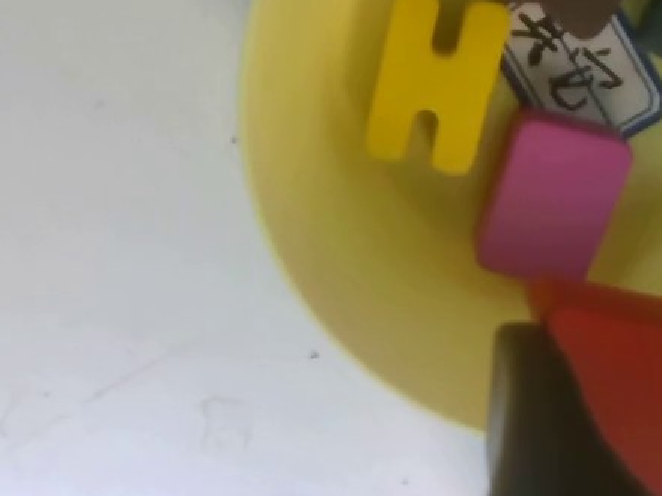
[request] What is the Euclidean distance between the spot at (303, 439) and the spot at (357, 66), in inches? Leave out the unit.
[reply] 3.7
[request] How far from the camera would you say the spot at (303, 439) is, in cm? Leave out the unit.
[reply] 22.2
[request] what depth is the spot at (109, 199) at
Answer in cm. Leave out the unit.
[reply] 20.4
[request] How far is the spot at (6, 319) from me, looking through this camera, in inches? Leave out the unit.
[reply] 8.5
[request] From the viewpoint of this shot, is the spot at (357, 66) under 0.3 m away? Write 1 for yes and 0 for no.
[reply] 1
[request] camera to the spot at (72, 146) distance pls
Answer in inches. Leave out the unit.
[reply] 7.9
